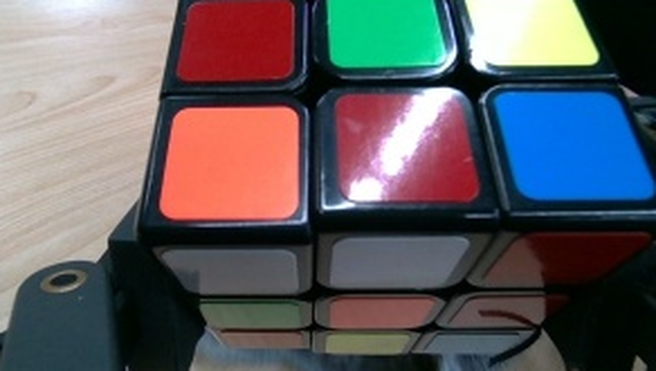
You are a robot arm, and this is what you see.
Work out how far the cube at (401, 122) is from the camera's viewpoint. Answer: About 7 centimeters
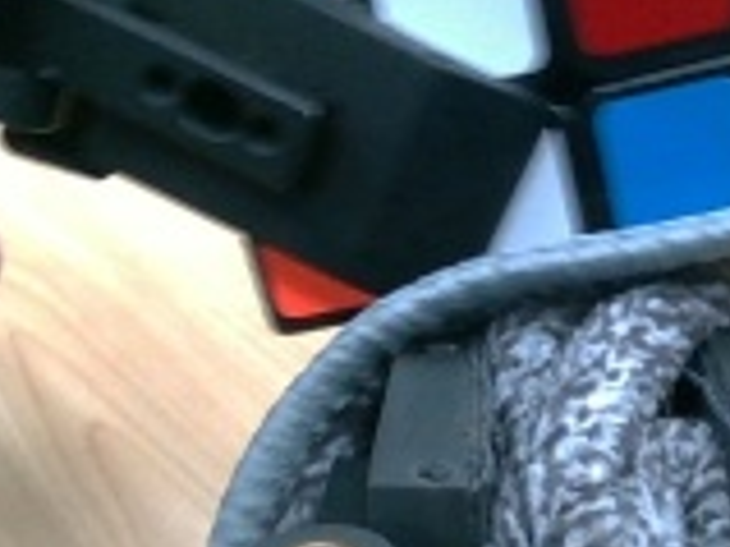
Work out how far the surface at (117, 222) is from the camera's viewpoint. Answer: About 34 centimeters
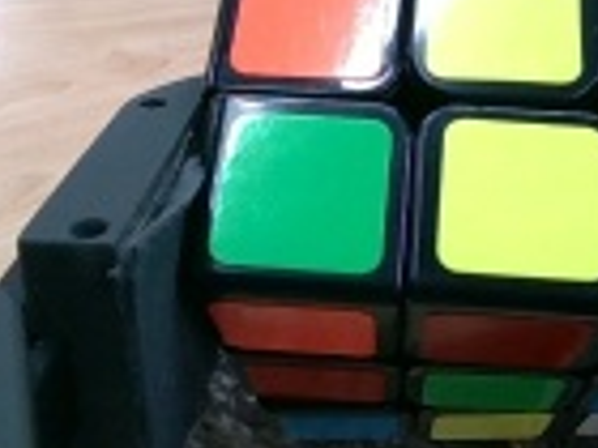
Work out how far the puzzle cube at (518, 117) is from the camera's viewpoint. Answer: About 9 centimeters
